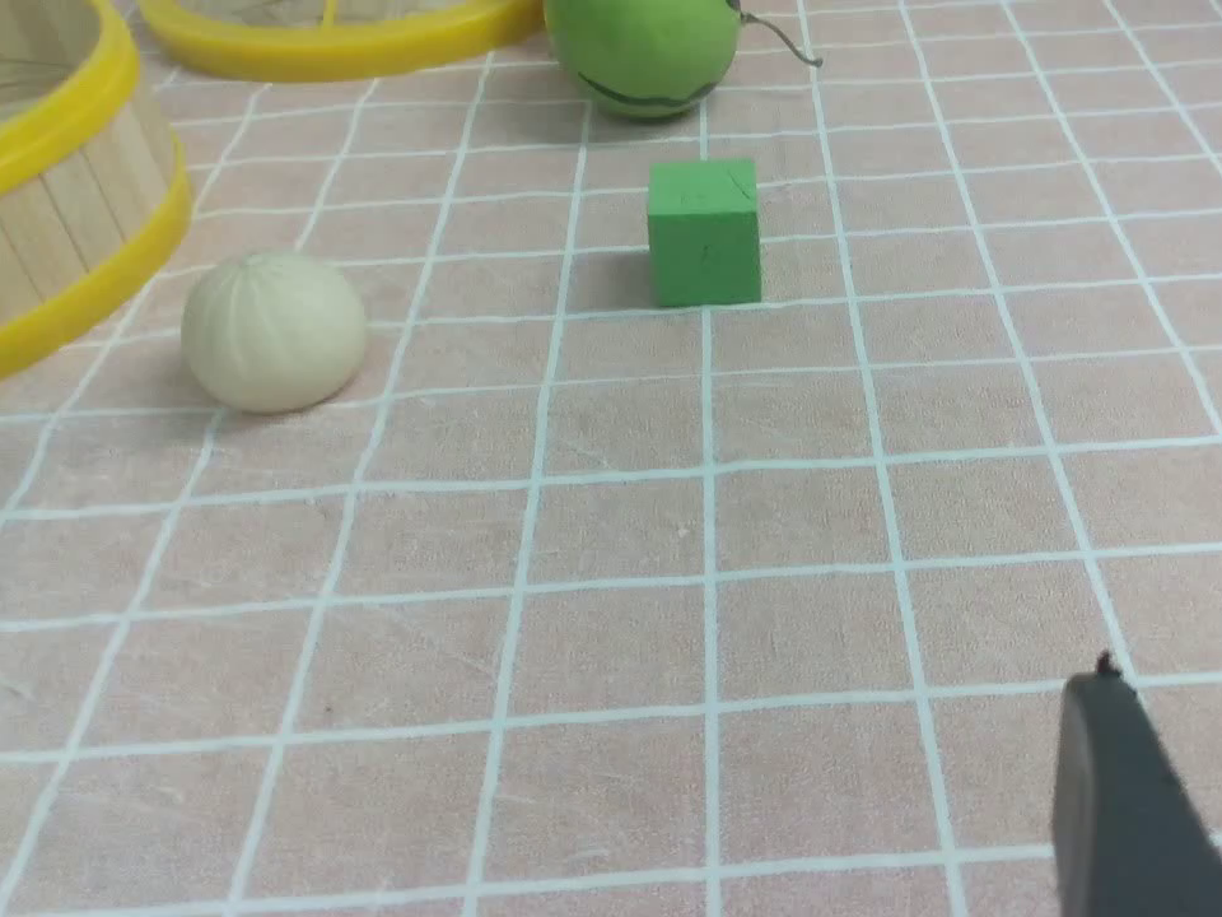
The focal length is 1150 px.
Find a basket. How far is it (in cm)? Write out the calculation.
Location: (245, 40)
Opposite edges: (161, 41), (517, 41)
Span in the image = 517 - 161 = 356 px
Actual span ≈ 16.1 cm
Depth = focal length · actual span / span in the image = 1150 · 16.1 / 356 = 52.0 cm
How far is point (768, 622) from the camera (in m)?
0.28
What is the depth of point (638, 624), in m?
0.28
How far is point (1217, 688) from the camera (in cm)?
26.4
